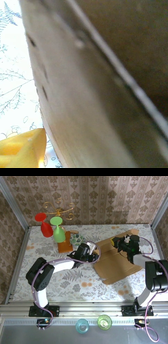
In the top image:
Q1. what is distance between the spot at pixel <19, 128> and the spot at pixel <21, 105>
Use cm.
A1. 2.8cm

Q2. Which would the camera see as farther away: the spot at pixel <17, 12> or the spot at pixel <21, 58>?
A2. the spot at pixel <17, 12>

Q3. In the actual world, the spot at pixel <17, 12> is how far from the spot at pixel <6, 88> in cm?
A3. 14.6cm

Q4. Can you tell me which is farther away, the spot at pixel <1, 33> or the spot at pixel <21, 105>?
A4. the spot at pixel <1, 33>

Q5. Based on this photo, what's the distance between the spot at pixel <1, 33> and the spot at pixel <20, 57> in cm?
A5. 5.2cm

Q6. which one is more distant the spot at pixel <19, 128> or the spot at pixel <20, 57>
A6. the spot at pixel <20, 57>

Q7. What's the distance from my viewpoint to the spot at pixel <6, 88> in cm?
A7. 17.3cm

